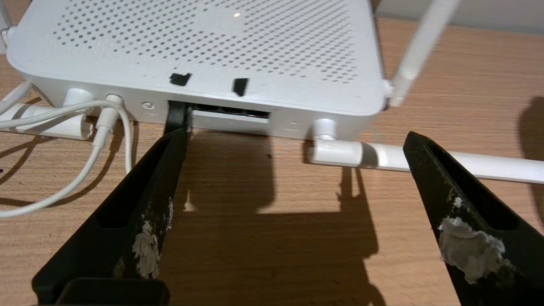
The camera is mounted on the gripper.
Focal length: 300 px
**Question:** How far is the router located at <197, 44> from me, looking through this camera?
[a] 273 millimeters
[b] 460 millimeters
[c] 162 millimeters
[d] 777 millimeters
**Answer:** [c] 162 millimeters

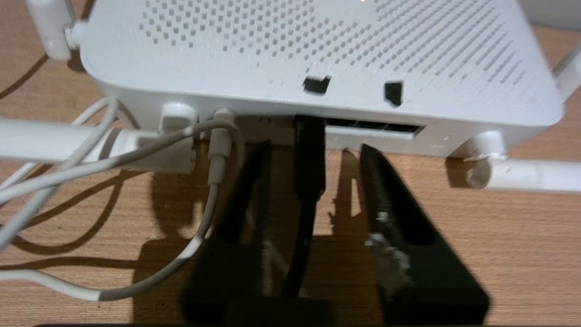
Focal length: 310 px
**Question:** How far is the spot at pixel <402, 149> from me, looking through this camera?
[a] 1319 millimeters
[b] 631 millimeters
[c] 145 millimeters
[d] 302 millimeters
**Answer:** [c] 145 millimeters

